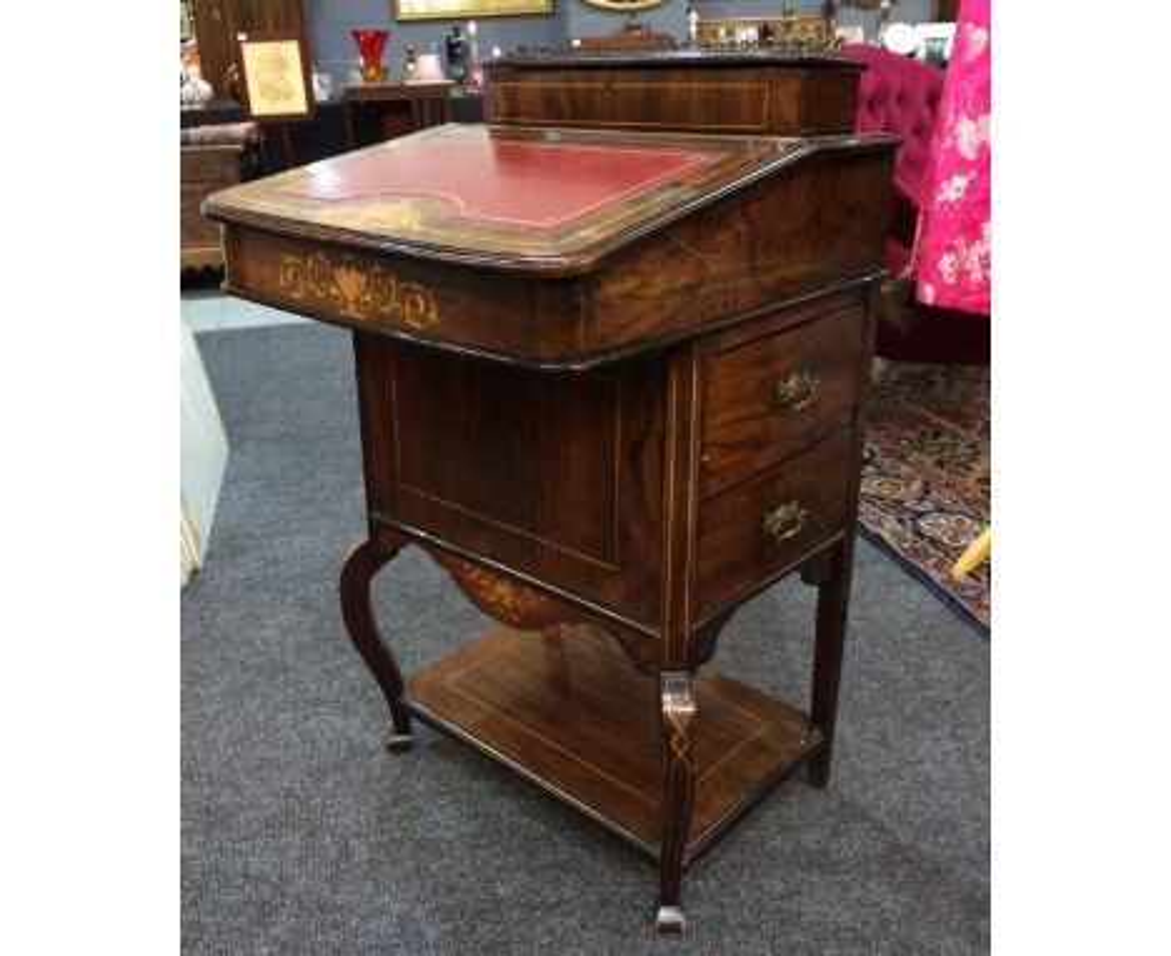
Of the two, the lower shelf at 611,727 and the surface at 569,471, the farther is the lower shelf at 611,727.
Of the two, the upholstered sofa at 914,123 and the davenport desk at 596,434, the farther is the upholstered sofa.
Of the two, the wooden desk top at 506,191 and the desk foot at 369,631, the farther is the desk foot.
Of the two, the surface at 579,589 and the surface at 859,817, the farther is the surface at 859,817.
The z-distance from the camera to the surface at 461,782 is 2.1 m.
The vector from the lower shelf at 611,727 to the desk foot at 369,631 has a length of 0.4 m.
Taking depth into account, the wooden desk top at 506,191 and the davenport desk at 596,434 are 0.3 m apart.
